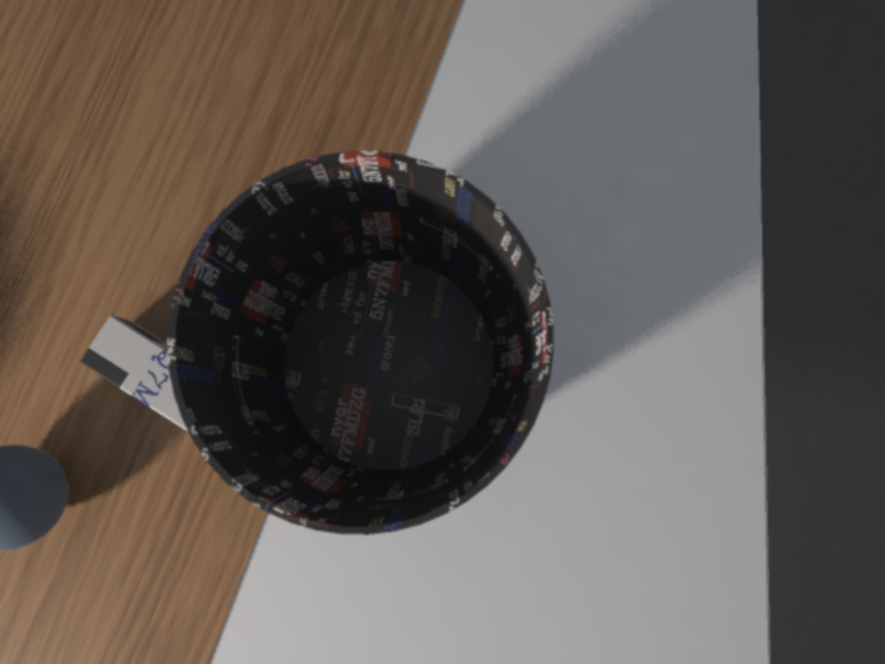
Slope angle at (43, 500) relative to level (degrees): 66
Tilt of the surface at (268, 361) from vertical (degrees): 8
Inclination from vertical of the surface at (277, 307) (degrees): 7
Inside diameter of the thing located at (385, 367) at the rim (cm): 11
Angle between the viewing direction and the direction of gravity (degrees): 7
